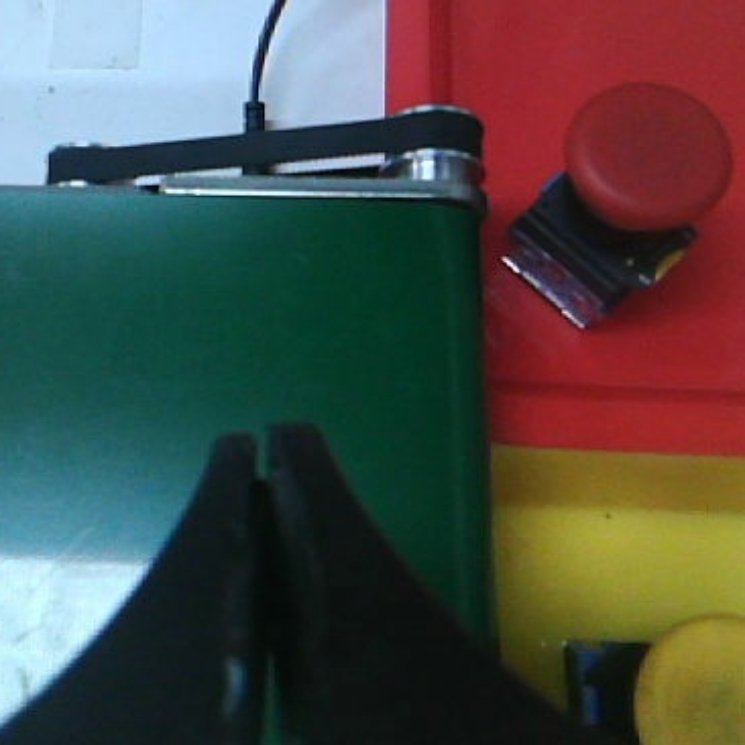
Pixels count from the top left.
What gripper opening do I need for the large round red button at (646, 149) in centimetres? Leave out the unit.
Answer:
3.7
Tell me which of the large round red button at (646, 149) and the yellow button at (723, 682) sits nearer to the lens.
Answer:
yellow button
